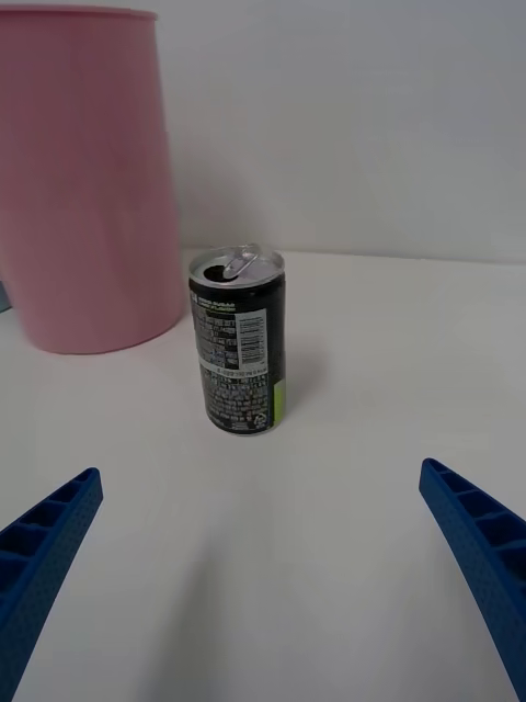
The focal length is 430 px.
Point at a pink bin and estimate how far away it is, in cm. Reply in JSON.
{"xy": [88, 174], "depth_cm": 27.7}
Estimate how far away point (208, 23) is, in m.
0.399
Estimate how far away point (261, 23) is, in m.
0.391
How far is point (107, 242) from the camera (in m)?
0.306
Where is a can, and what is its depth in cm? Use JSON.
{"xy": [239, 339], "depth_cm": 22.6}
